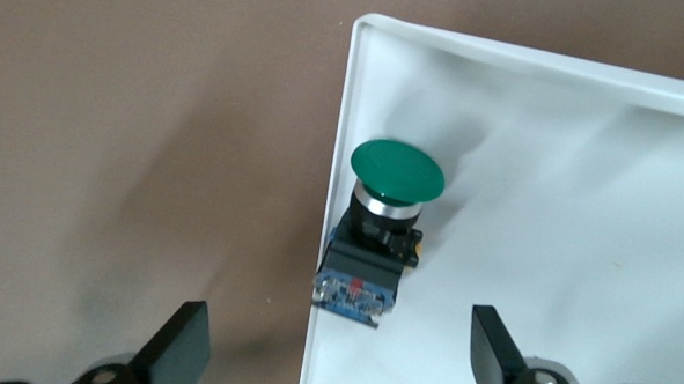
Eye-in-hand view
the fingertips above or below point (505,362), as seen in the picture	above
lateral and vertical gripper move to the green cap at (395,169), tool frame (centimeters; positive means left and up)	[-2, 5]
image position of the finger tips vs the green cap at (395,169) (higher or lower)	lower
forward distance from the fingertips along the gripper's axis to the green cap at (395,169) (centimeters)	2
